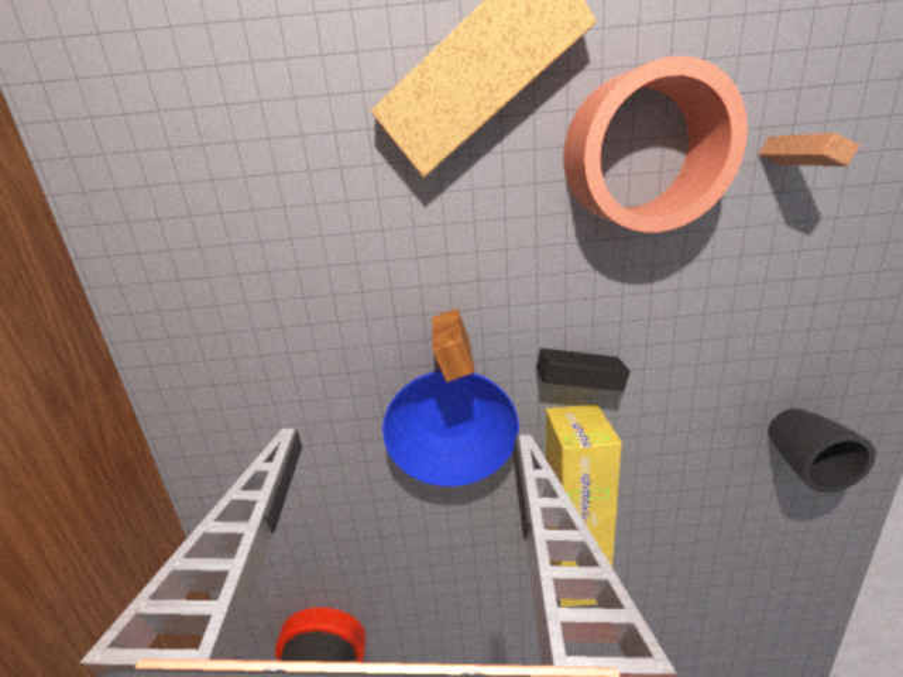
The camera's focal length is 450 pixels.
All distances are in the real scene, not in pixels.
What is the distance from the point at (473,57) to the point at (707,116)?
14.7 centimetres
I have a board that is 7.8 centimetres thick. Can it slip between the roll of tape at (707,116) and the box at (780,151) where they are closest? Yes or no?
No
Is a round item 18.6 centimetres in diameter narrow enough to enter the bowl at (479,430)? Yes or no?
No
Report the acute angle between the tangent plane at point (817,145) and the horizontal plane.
89°
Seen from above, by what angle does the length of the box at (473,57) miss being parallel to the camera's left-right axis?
40°
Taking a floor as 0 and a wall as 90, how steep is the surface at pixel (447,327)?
90°
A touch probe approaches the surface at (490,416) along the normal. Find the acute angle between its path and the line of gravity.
40°
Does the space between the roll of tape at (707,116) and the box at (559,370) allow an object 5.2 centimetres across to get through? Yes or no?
Yes
